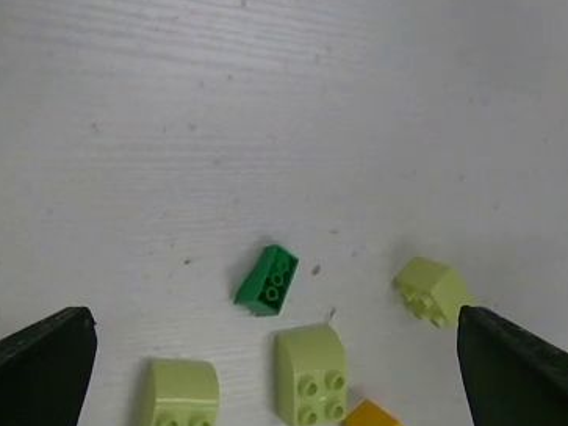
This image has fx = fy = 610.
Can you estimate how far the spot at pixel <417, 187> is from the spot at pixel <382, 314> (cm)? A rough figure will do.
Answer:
approximately 7 cm
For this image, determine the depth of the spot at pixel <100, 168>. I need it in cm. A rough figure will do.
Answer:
approximately 27 cm
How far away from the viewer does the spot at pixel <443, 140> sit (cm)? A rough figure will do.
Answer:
approximately 35 cm
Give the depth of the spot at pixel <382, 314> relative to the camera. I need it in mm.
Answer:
approximately 346 mm
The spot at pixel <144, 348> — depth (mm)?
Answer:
approximately 286 mm
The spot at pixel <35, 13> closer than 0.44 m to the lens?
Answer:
yes
